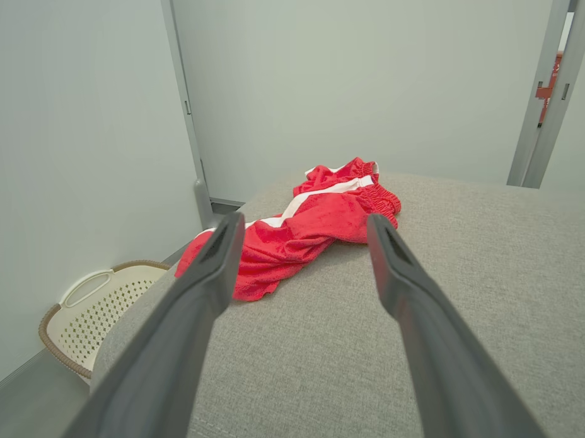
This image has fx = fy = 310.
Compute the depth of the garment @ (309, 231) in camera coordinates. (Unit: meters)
0.327 m from the camera.
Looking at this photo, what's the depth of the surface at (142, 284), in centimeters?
Close to 76.8 cm.
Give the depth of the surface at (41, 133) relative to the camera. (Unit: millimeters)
Approximately 541 mm.
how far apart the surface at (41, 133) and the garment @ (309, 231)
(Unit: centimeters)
Best guess: 54.5 cm.
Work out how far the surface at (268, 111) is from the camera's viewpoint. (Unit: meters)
It's 0.940 m away.
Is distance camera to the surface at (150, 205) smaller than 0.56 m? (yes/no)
no
